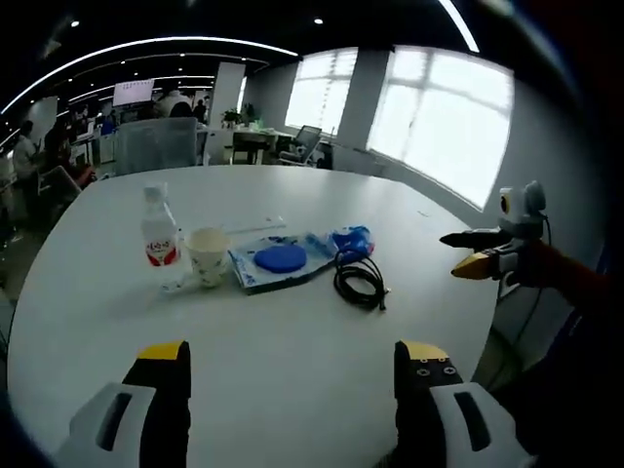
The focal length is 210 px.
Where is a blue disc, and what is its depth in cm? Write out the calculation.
Pixel: (281, 260)
Opposite edges: (256, 263), (306, 255)
Size in pixels = sqrt((306 - 256)^2 + (263 - 255)^2) = 51 px
Physical size: about 10.1 cm
Distance = focal length * physical size / size in pixels = 210 * 10.1 / 51 = 41.6 cm
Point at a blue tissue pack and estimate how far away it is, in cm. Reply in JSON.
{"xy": [353, 239], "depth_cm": 47.5}
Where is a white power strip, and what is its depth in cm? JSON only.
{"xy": [255, 228], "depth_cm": 48.3}
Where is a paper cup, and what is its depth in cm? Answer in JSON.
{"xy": [206, 255], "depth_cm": 30.0}
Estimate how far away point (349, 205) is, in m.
0.69
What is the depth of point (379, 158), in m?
2.18
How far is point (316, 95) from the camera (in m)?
2.87
